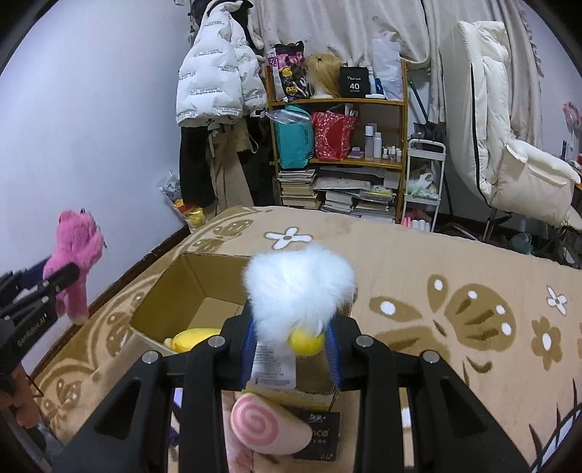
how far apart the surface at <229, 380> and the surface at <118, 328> About 16.8 inches.
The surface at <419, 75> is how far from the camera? About 32.6 inches.
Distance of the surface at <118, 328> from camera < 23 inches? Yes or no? Yes.
